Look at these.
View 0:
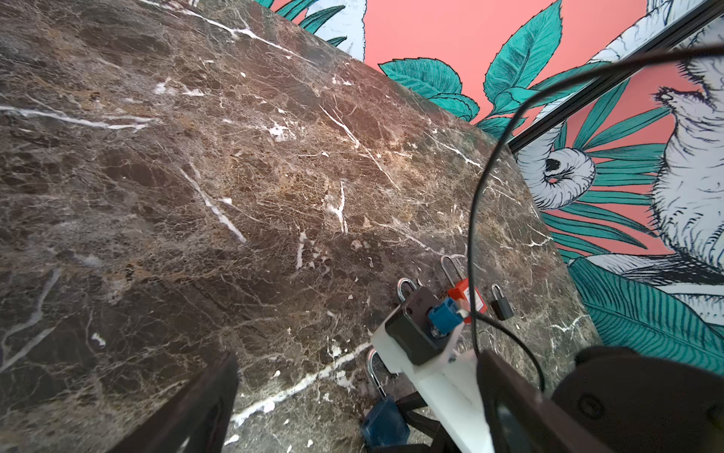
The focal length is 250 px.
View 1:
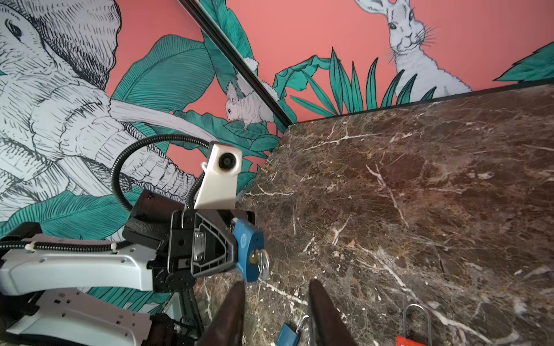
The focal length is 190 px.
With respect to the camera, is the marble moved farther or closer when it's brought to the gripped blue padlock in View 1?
closer

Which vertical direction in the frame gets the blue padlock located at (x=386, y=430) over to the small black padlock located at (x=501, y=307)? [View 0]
up

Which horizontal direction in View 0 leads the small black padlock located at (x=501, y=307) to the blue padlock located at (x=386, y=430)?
left

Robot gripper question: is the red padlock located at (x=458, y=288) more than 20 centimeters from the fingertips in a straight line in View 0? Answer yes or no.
Yes.

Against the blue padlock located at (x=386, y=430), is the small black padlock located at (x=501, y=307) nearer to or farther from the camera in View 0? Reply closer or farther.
farther

